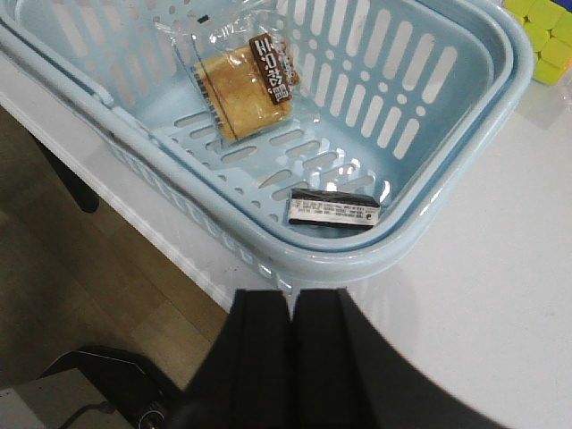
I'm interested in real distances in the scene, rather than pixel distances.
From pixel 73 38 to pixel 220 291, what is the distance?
0.769 feet

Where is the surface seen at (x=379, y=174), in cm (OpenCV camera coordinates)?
(9.5, -2.9, 43.6)

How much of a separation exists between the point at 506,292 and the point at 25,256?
1230 millimetres

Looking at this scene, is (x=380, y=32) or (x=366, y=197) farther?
(x=366, y=197)

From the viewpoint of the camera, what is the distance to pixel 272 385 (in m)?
0.076

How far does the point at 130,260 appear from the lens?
1.226 m

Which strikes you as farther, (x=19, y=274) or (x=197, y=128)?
(x=19, y=274)

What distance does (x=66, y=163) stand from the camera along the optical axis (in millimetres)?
438

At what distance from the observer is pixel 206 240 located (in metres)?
0.402

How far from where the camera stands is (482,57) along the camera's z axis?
293 mm

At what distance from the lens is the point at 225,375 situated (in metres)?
0.078

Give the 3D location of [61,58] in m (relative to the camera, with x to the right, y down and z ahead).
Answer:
(-0.126, -0.082, 0.252)

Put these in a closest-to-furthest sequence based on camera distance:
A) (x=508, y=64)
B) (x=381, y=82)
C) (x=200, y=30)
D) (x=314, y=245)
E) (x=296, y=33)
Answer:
(x=314, y=245) < (x=508, y=64) < (x=381, y=82) < (x=296, y=33) < (x=200, y=30)

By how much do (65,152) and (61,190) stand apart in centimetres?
98.3

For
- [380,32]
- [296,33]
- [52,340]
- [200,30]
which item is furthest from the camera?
[52,340]

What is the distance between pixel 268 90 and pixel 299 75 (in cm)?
5.0

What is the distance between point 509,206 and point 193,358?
0.901m

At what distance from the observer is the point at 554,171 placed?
1.496ft

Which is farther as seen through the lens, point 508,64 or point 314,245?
point 508,64

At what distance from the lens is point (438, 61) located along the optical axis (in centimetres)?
32.5

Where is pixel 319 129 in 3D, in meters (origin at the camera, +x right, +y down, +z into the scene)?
(0.038, -0.078, 0.456)

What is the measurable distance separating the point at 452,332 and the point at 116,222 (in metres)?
1.097

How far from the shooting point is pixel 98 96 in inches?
9.52
